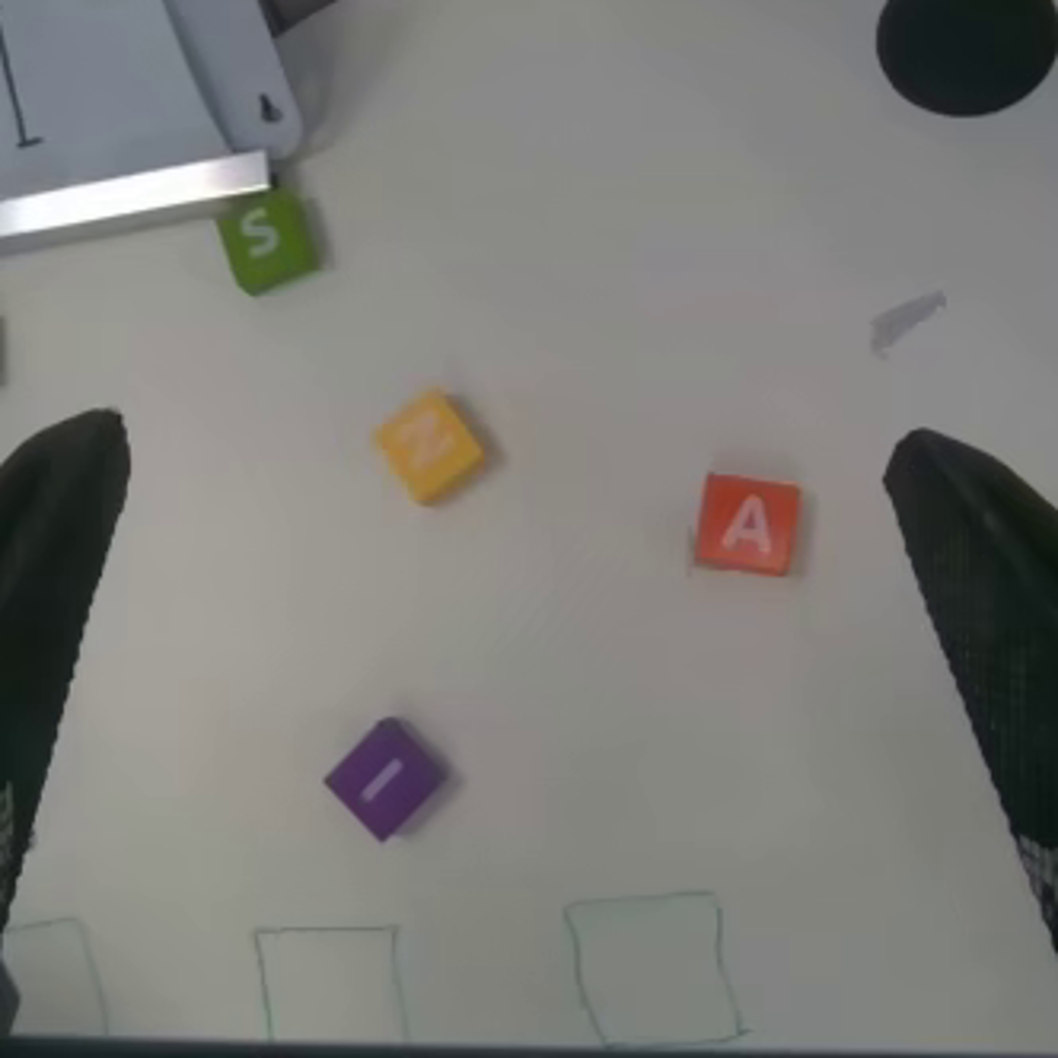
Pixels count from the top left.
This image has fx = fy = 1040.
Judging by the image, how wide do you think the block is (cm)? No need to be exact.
Approx. 3cm.

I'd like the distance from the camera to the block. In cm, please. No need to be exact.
Approx. 34cm.

